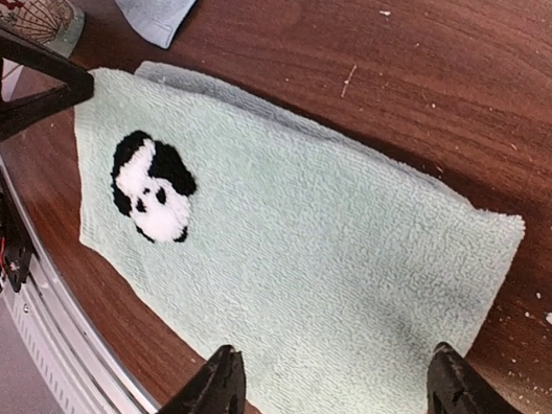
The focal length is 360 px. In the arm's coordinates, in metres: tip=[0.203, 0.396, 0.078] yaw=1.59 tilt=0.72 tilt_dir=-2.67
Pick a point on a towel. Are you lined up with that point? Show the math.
Towel: at (273, 237)
Spot straight below the gripper: (379, 326)
Offset right in the picture ≈ -0.050 m
Offset up in the picture ≈ 0.040 m
Picture right, in the arm's axes = (cos(yaw), sin(yaw)) = (cos(1.59), sin(1.59)) = (-0.019, 1.000)
Picture up, in the arm's axes = (-sin(yaw), cos(yaw)) = (-1.000, -0.019)
Move = offset right × picture right + offset up × picture up = -0.050 × (-0.019, 1.000) + 0.040 × (-1.000, -0.019) = (-0.039, -0.051) m
New position = tip + move = (0.203, 0.396) + (-0.039, -0.051) = (0.164, 0.345) m
Distance to move = √((-0.039)² + (-0.051)²) = 0.064 m
Lined up (within 0.02 m)? 0.064 ≥ 0.02, so no
